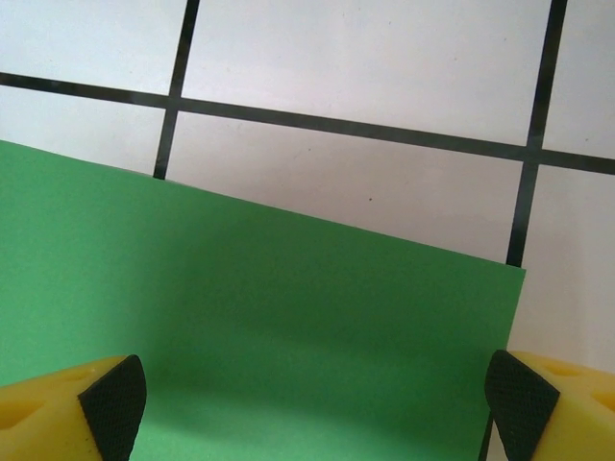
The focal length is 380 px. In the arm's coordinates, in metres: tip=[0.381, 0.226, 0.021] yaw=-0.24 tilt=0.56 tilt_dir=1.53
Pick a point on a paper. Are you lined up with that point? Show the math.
Paper: at (269, 317)
Spot straight below the gripper: (319, 365)
Offset right in the image ≈ -0.013 m
Offset up in the image ≈ 0.013 m
Image right, in the arm's axes = (cos(yaw), sin(yaw)) = (cos(-0.24), sin(-0.24)) = (0.971, -0.238)
Image up, in the arm's axes = (-sin(yaw), cos(yaw)) = (0.238, 0.971)
Move = offset right · image right + offset up · image up = -0.013 · (0.971, -0.238) + 0.013 · (0.238, 0.971) = (-0.010, 0.016) m
Target = tip + move = (0.381, 0.226) + (-0.010, 0.016) = (0.371, 0.242) m
Distance to move = √((-0.010)² + 0.016²) = 0.019 m
Lined up (within 0.02 m)? 0.019 < 0.02, so yes
